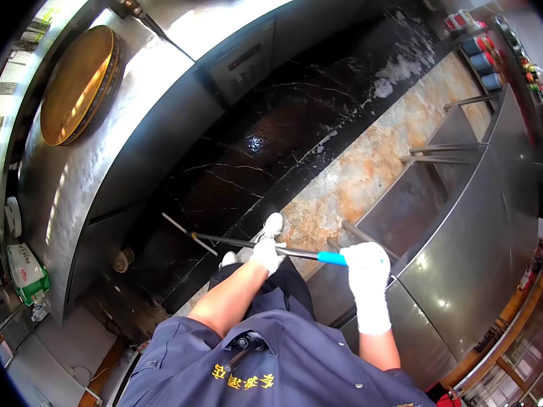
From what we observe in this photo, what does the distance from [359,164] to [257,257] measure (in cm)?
110.0

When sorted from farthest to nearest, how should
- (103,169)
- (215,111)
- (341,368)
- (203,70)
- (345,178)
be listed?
(345,178), (215,111), (203,70), (103,169), (341,368)

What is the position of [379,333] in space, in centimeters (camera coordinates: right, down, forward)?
(21.9, 26.9, 32.8)

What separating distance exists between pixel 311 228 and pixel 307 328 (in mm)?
1114

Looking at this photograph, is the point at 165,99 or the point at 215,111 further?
the point at 215,111

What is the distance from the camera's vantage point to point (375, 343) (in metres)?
0.320

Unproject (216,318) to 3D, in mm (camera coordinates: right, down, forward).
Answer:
(-107, 214, 340)

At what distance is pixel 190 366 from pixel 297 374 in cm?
13.3

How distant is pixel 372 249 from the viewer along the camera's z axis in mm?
370

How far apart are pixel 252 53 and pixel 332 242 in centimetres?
126.5

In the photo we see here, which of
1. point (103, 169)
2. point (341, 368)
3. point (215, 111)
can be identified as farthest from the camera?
point (215, 111)

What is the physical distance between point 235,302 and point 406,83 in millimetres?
1860

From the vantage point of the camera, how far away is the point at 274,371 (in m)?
0.200

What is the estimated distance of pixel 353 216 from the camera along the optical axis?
1435mm

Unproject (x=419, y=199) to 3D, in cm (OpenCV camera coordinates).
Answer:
(105.4, -4.0, 122.6)

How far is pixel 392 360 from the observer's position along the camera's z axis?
0.948 feet

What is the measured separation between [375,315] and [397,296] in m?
0.442

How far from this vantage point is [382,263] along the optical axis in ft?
1.157

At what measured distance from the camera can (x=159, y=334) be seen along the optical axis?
0.813 ft

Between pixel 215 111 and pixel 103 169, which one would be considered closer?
pixel 103 169

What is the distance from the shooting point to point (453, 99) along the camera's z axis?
1278 mm

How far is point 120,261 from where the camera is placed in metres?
1.194

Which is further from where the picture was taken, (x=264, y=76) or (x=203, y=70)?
(x=264, y=76)
